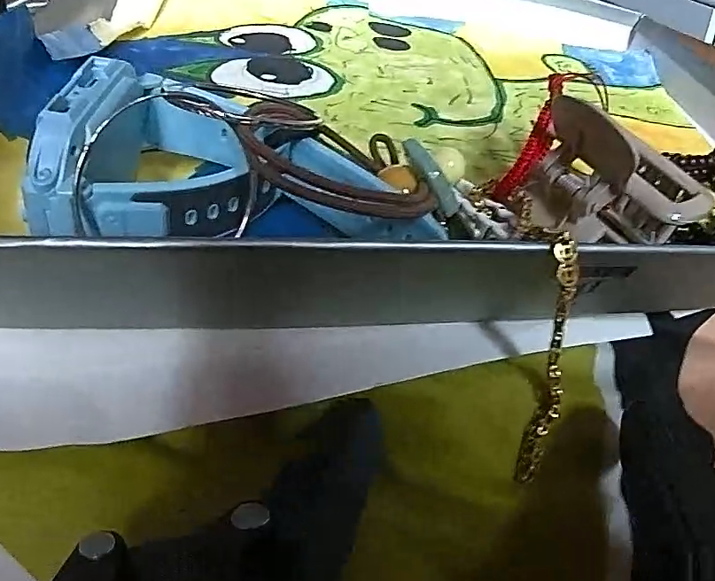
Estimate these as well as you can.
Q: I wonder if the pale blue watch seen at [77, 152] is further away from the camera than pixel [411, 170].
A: no
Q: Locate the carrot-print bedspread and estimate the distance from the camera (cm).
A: I don't see the carrot-print bedspread anywhere in the frame.
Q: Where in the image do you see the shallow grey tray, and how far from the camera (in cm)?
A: [228, 285], 10.7 cm
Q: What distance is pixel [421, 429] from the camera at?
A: 11.5 cm
